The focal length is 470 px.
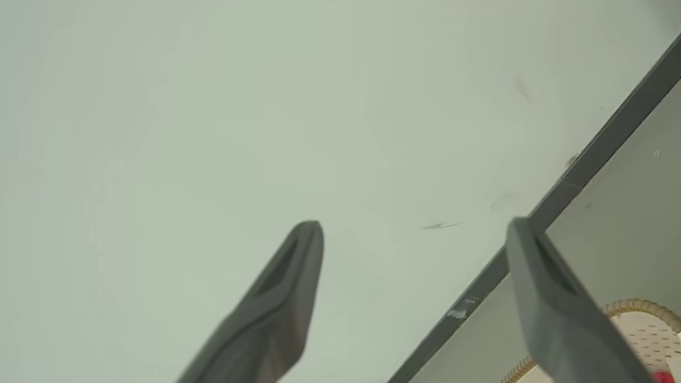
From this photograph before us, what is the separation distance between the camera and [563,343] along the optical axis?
72mm

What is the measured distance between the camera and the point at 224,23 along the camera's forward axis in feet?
1.745

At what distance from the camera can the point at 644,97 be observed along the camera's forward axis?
22.76 inches

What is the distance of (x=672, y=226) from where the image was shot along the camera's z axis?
515mm

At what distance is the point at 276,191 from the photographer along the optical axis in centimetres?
69.2

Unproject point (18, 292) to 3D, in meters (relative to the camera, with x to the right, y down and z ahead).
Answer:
(-0.537, 0.170, 0.822)

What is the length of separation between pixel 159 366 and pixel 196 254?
0.375 meters

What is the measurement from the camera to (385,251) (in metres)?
0.775

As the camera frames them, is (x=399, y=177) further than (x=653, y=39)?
Yes

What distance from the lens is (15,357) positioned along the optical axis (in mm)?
950

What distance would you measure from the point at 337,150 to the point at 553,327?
1.878 feet

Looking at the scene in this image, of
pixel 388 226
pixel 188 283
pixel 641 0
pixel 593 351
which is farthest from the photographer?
pixel 188 283

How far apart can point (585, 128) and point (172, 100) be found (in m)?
0.537

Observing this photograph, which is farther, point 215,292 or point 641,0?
point 215,292

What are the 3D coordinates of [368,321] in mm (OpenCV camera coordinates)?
(58, 257, 907)

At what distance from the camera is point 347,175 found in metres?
0.671

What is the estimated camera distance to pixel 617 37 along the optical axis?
53.0cm

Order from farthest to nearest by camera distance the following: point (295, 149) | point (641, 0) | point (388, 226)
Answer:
1. point (388, 226)
2. point (295, 149)
3. point (641, 0)

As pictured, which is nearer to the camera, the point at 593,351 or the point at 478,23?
the point at 593,351

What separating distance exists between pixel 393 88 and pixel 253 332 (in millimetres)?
529

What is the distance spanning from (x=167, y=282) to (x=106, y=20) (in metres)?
0.454

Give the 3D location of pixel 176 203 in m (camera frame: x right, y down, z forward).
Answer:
(-0.235, 0.019, 0.708)

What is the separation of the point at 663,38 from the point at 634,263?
279 mm
